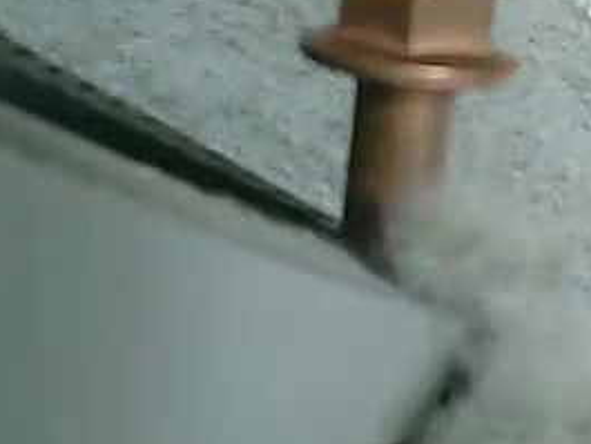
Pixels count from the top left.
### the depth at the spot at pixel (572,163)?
37.3 centimetres

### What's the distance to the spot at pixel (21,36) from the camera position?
30.1 centimetres

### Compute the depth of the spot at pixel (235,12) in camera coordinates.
35.4 centimetres

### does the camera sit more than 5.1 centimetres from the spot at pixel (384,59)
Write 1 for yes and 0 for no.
1

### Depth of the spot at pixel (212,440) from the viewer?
7.0 centimetres

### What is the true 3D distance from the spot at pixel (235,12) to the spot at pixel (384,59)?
27.7 centimetres

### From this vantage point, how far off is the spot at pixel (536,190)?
35.0 centimetres

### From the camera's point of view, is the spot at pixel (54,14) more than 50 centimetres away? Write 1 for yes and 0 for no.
0

